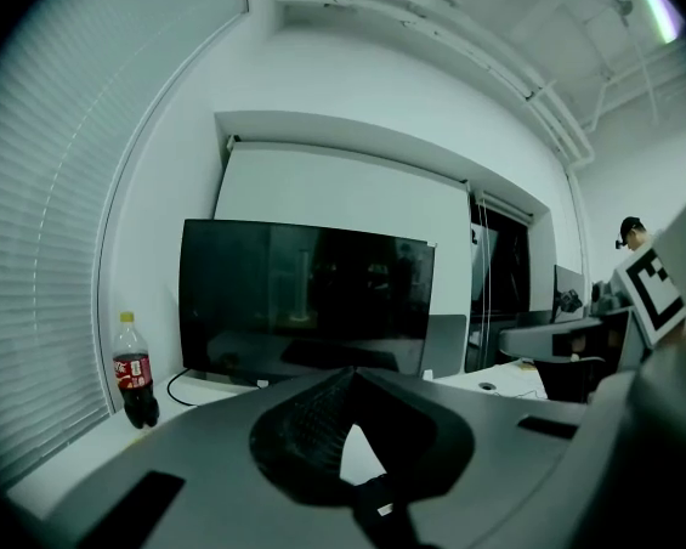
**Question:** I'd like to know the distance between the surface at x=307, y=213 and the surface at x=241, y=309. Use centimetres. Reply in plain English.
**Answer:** Roughly 51.6 cm in a straight line.

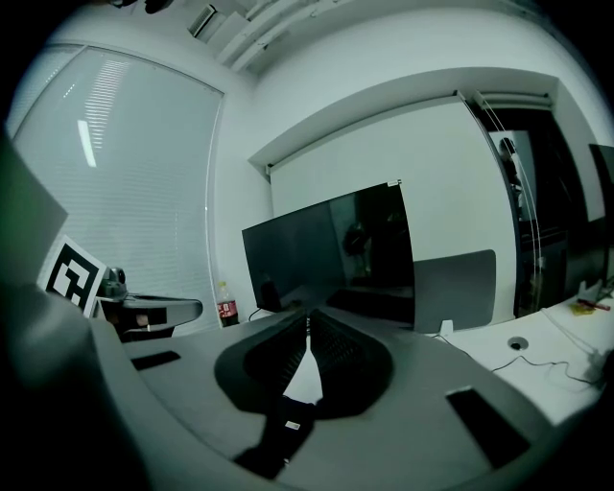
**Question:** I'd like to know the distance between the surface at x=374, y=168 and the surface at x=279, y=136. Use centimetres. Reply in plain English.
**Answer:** Roughly 59.5 cm in a straight line.

